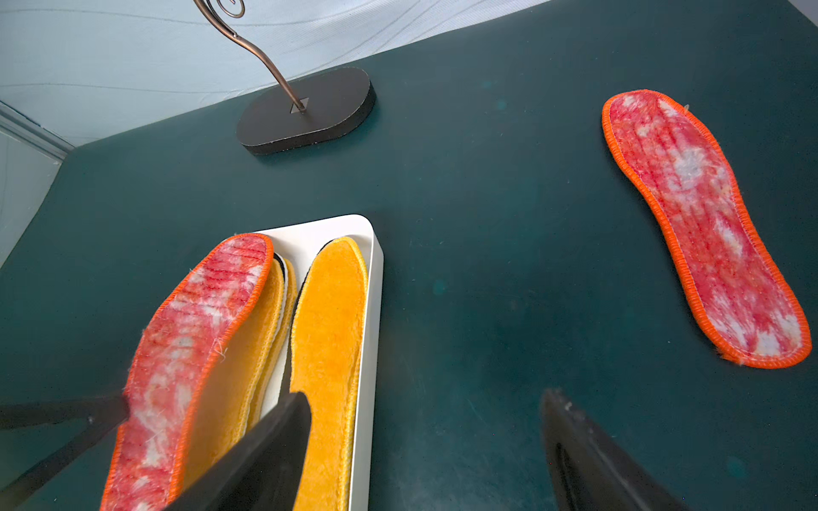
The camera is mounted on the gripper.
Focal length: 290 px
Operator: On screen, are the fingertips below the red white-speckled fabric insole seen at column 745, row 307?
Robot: Yes
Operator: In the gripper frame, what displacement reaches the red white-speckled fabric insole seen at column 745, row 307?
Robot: Right 220 mm, then down 31 mm, then forward 98 mm
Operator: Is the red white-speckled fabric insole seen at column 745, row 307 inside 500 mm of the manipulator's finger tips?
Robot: Yes
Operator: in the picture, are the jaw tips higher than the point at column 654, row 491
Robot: Yes
